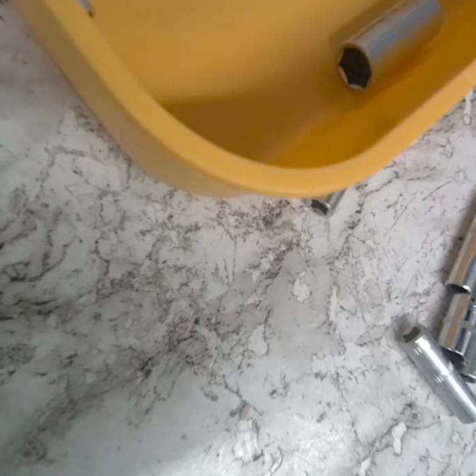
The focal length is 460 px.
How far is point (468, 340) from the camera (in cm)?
19.0
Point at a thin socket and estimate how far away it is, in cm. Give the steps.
Position in the image: (405, 28)
Endpoints: (340, 76), (439, 3)
Span in pixels = sqrt((439 - 340)^2 + (76 - 3)^2) = 123 px
Physical span ≈ 4.7 cm
Depth = focal length * physical span / span in pixels = 460 * 4.7 / 123 = 17.6 cm
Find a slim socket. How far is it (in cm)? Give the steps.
Position in the image: (424, 353)
Endpoints: (405, 326), (475, 421)
Span in pixels = sqrt((475 - 405)^2 + (421 - 326)^2) = 118 px
Physical span ≈ 4.9 cm
Depth = focal length * physical span / span in pixels = 460 * 4.9 / 118 = 19.1 cm
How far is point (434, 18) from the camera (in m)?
0.18
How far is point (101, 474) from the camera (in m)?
0.14
